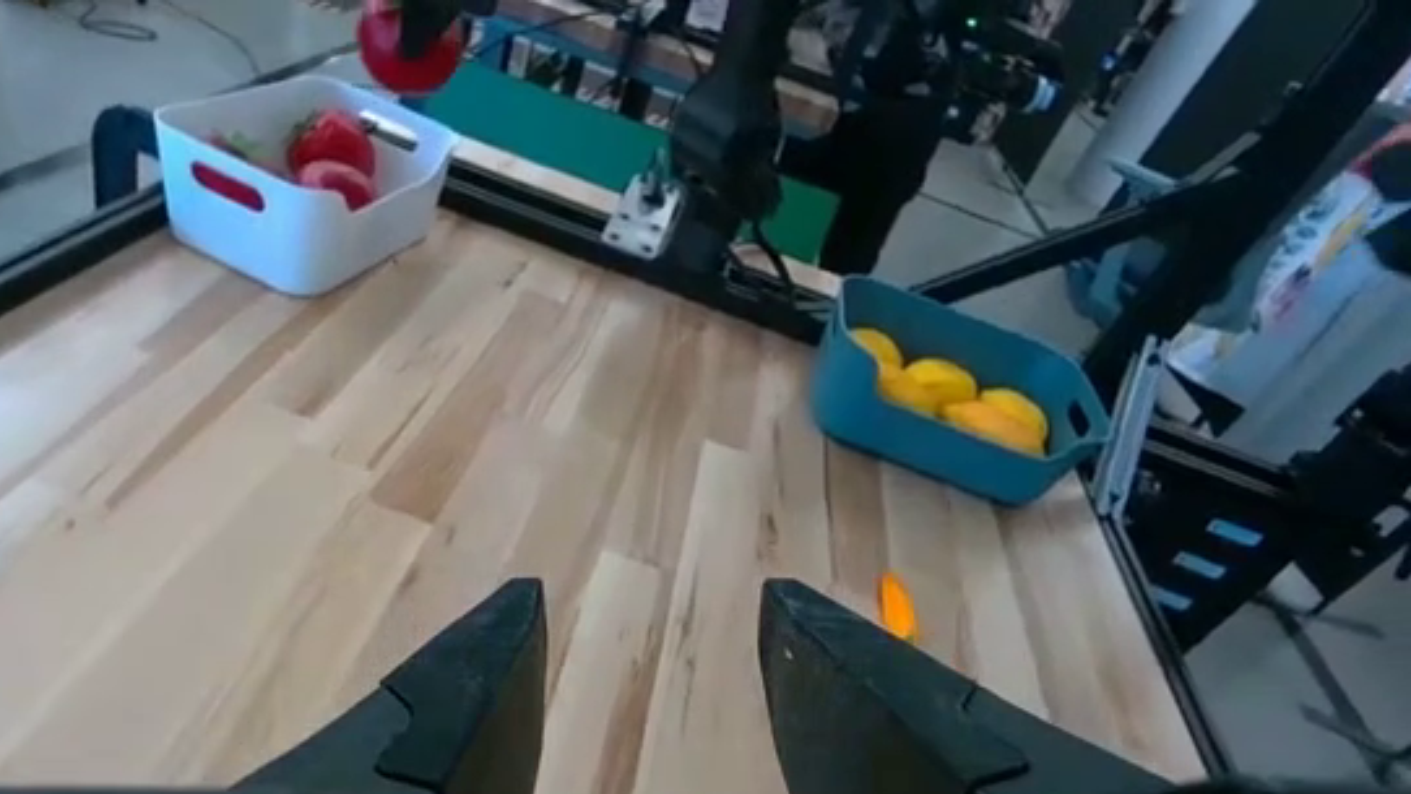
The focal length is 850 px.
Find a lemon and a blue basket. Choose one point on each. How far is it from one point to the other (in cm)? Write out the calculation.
Lemon: pixel (948, 381), depth ≈ 63.2 cm
Blue basket: pixel (1016, 363), depth ≈ 68.2 cm
Offset across the image ≈ 7.9 cm
Depth offset = 68.2 − 63.2 = 5.0 cm
Distance = √(offset across the image² + depth offset²) = √(7.9² + 5.0²) = 9.3 cm
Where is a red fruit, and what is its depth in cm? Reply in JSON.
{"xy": [410, 76], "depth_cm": 52.7}
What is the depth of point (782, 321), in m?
0.736
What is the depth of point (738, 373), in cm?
66.1
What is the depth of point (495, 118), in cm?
165.4
